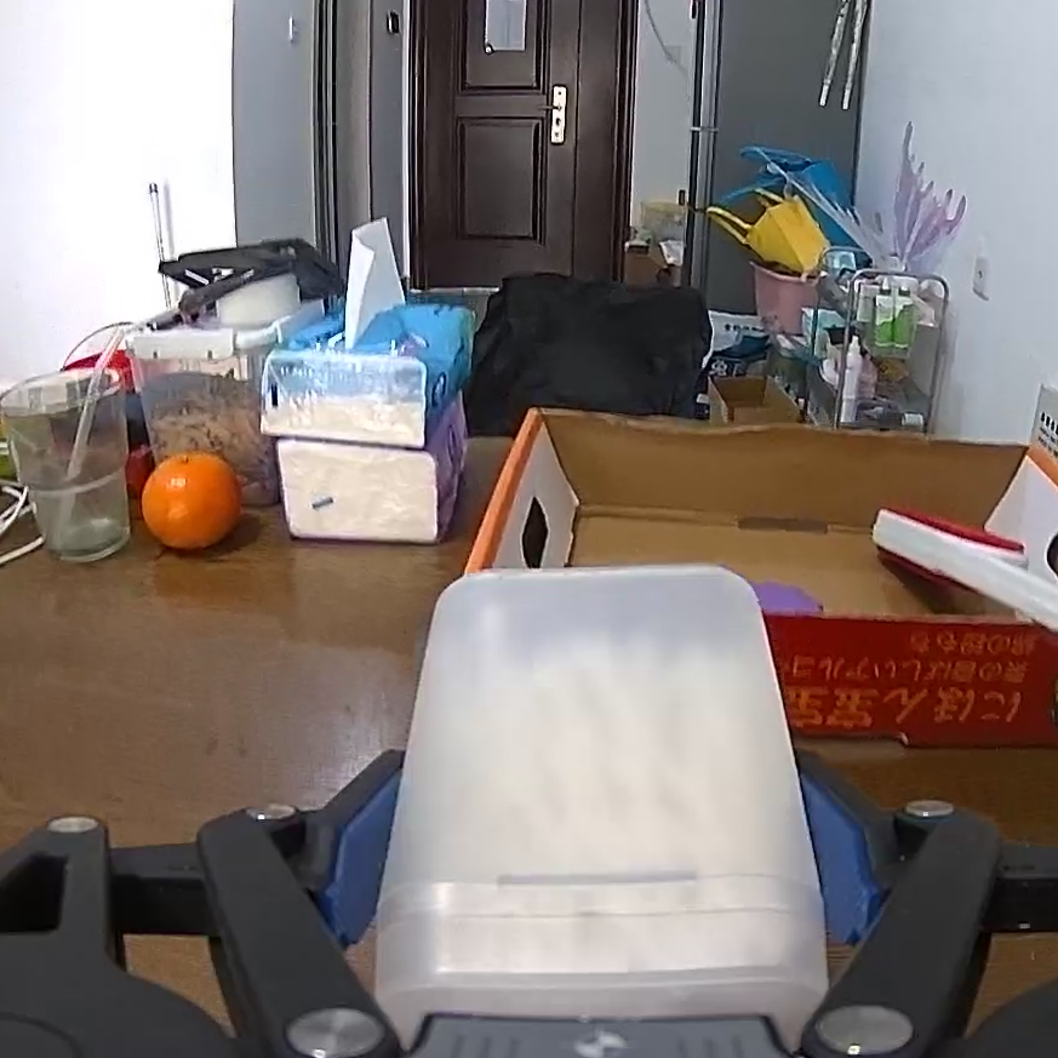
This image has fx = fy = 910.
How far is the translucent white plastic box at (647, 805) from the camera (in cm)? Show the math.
Actual size: about 5.0 cm
Opposite edges: (396, 804), (805, 806)
Apparent size = sqrt((805 - 396)^2 + (806 - 804)^2) = 409 px
Depth = focal length * actual size / apparent size = 910 * 5.0 / 409 = 11.1 cm
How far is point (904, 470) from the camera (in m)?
0.561
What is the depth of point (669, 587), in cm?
13.5
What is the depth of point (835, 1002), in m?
0.064
